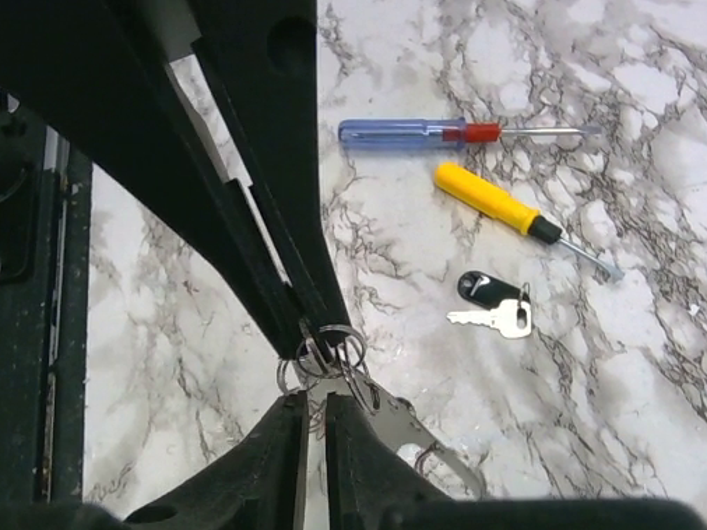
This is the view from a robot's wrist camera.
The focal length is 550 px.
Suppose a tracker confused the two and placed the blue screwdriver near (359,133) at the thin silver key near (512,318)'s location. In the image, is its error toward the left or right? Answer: right
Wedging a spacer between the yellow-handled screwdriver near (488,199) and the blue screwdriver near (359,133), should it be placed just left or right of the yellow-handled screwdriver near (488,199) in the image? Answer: left
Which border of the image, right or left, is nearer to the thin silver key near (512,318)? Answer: right
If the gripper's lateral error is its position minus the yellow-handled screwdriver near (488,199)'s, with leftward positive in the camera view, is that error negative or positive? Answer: positive
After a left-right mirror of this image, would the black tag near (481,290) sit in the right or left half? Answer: left
